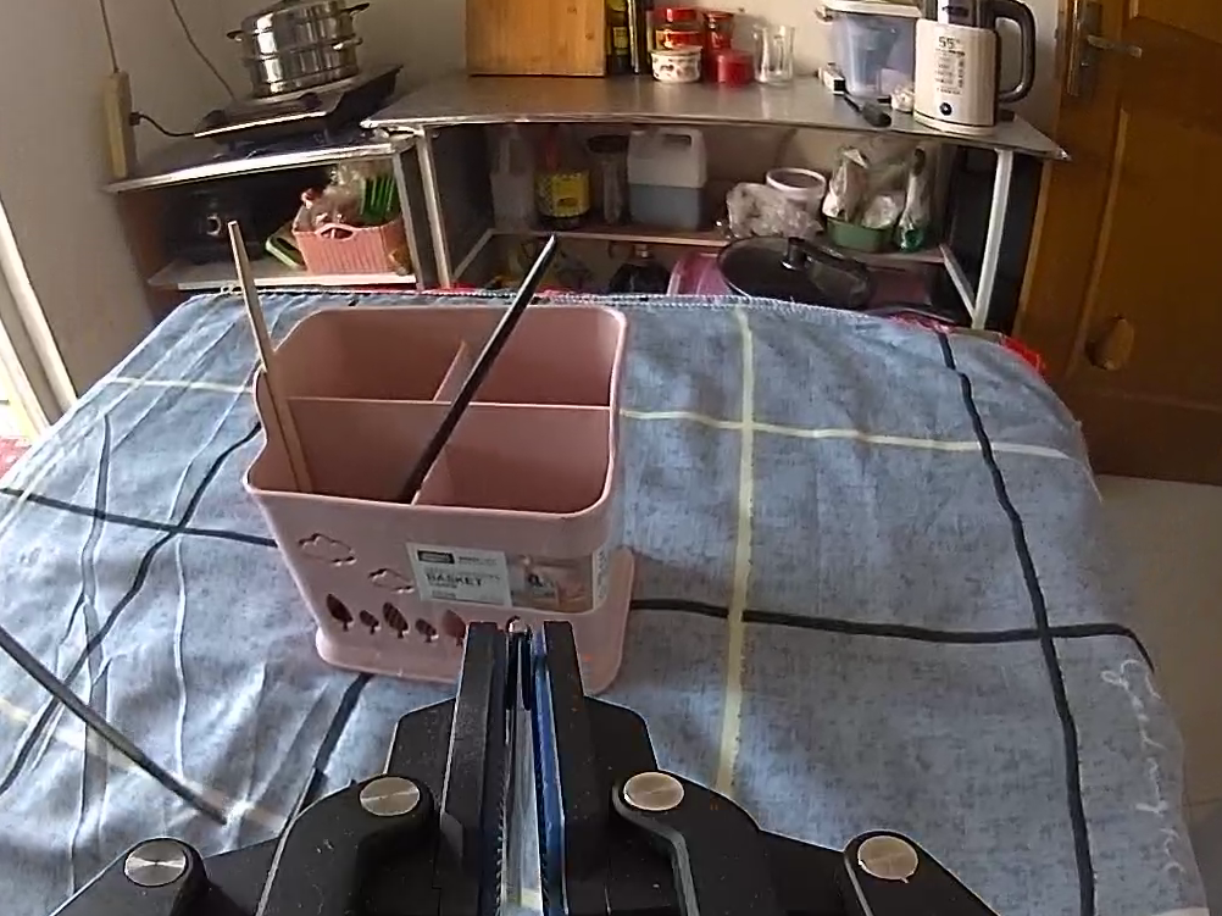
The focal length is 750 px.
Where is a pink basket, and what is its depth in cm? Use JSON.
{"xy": [511, 527], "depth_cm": 26.5}
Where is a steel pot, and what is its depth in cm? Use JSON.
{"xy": [301, 43], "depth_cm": 128.0}
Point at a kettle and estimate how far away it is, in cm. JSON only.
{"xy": [957, 54], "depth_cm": 87.1}
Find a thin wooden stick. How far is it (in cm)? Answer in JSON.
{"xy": [267, 351], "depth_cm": 30.0}
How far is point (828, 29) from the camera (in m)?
1.157
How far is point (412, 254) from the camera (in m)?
1.365
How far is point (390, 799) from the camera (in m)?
0.078
